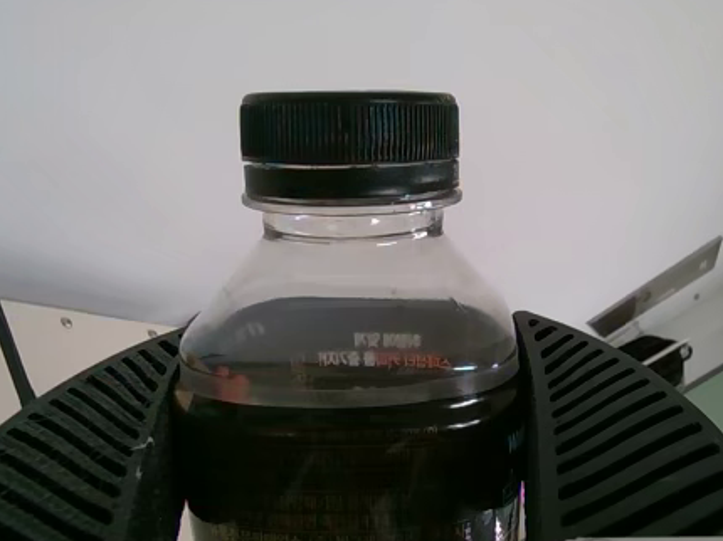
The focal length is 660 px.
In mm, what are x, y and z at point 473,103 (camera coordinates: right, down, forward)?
(128, -189, 749)

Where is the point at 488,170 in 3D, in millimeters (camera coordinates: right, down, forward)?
(168, -132, 866)

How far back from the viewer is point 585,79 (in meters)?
0.783

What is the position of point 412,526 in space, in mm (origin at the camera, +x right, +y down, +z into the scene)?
(8, 38, 95)

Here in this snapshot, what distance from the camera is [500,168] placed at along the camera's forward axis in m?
0.877

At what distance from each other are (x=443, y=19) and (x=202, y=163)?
27.5cm

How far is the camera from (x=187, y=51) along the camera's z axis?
22.28 inches

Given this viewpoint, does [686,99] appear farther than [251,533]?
Yes

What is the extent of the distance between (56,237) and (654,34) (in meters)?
0.701

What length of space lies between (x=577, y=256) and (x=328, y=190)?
122.4 centimetres

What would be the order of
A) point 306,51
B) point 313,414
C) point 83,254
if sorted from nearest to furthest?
1. point 313,414
2. point 306,51
3. point 83,254

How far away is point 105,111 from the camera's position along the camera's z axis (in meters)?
0.588

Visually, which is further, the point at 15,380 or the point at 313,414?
the point at 15,380

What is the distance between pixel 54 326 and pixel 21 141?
0.752 feet

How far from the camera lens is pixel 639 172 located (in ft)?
3.435

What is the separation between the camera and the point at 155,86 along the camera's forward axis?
0.584 metres

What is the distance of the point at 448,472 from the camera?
0.310ft

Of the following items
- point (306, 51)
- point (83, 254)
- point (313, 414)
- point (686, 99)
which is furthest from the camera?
point (686, 99)

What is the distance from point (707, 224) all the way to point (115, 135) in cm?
125.7

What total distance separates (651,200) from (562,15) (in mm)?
599

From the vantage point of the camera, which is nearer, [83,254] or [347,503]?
[347,503]

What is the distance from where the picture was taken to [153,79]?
57.8 cm

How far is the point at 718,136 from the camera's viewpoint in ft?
3.457
